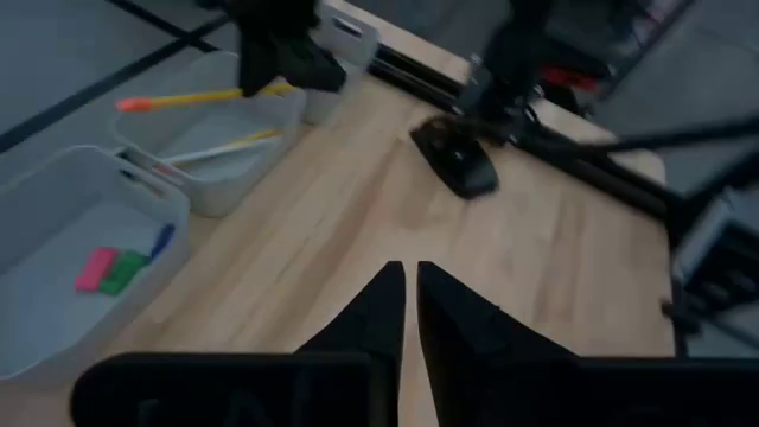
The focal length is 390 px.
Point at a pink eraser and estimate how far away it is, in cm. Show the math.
Position in the image: (103, 255)
Edge pixels: (83, 291), (107, 248)
Size in the image = √((107 − 83)² + (291 − 248)²) = 49 px
Real size ≈ 4.7 cm
Distance from the camera = focal length × real size ÷ size in the image = 390 × 4.7 ÷ 49 = 37.4 cm
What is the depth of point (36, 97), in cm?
146.6
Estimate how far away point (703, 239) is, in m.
0.582
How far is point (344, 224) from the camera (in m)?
0.497
